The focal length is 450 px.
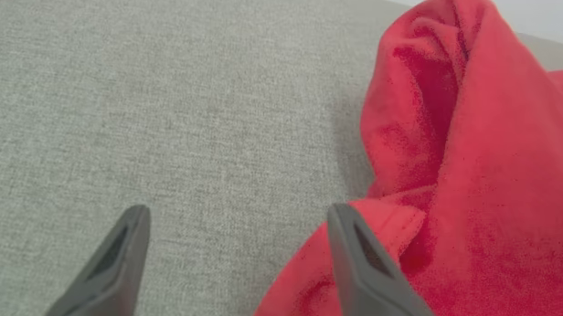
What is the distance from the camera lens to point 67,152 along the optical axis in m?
0.171

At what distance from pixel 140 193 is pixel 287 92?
4.04 inches

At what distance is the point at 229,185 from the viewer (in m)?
0.180

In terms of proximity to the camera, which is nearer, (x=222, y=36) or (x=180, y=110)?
(x=180, y=110)

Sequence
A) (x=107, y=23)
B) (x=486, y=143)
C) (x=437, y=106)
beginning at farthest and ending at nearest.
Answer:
(x=107, y=23) → (x=437, y=106) → (x=486, y=143)

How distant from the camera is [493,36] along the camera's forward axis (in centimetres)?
17.0

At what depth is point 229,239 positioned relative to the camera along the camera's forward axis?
0.533 ft

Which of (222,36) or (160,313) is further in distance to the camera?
(222,36)

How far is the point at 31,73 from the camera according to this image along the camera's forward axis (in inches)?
7.87

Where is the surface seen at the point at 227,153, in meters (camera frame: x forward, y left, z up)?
(0.192, 0.024, 0.002)

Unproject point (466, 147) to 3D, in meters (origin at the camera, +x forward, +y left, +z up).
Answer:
(0.161, -0.064, 0.003)

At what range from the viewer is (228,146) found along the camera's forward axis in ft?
0.640

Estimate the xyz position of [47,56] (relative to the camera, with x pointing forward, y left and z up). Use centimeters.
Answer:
(21.2, 11.6, 5.1)

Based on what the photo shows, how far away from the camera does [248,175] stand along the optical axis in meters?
0.186

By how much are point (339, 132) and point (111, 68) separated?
0.117 m

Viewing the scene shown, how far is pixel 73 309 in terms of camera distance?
71mm

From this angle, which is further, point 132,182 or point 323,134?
point 323,134

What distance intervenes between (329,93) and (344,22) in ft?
0.361

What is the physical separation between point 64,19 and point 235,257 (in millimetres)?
176

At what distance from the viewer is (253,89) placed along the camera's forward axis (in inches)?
9.11

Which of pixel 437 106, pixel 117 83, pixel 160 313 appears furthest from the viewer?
pixel 117 83
